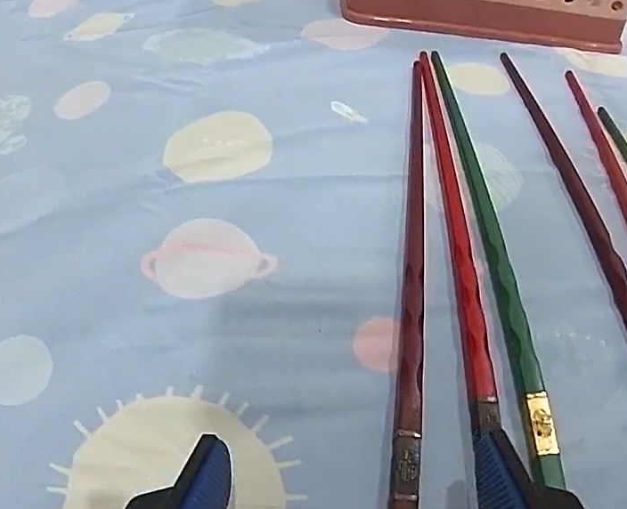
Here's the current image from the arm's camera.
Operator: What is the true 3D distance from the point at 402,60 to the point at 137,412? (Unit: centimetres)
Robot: 21.7 cm.
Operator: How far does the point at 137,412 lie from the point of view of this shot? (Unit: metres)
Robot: 0.148 m.
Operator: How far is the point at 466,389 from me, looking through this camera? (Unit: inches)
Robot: 6.0 in.
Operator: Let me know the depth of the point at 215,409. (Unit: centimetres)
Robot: 14.9 cm.
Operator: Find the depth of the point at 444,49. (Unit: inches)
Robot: 11.2 in.
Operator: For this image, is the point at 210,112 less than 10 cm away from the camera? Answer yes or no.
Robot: No.
